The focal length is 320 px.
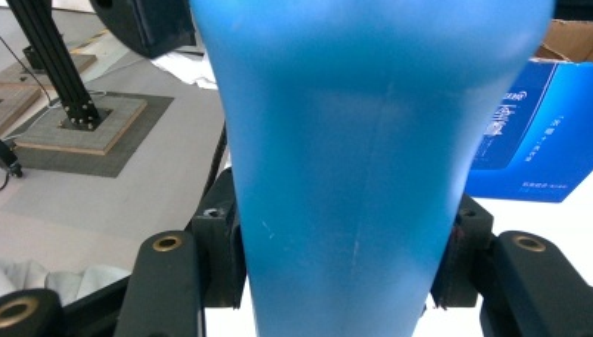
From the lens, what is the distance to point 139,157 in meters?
1.36

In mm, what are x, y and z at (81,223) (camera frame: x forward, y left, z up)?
(1106, 743, -192)

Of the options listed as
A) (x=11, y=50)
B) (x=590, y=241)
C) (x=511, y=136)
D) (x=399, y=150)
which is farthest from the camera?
(x=11, y=50)

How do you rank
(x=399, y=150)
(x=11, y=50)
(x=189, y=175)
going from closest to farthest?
(x=399, y=150), (x=189, y=175), (x=11, y=50)

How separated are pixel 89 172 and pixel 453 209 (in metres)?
1.50

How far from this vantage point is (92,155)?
1.35 metres

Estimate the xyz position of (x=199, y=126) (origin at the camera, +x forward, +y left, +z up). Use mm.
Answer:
(1533, 461, 201)

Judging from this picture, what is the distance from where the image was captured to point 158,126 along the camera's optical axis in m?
1.52

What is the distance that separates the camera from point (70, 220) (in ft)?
3.65

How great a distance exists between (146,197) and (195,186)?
17.9 cm

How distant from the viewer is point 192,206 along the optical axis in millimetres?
1179

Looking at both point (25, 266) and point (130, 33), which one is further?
point (25, 266)

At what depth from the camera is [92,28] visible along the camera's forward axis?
2.36m

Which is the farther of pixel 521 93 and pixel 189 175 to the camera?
pixel 189 175

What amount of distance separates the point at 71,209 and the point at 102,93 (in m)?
0.78

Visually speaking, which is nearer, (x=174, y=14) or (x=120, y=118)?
(x=174, y=14)

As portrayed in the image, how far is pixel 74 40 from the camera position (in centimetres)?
221.0

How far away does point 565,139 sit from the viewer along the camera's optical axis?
11.67 inches

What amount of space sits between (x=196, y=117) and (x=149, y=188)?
48.2 centimetres

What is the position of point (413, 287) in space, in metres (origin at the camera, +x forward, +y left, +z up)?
(0.070, -0.026, -0.026)

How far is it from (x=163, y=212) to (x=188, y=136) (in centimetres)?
43.5

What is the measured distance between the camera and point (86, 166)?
4.291ft

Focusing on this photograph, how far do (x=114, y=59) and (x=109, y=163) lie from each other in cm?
100.5
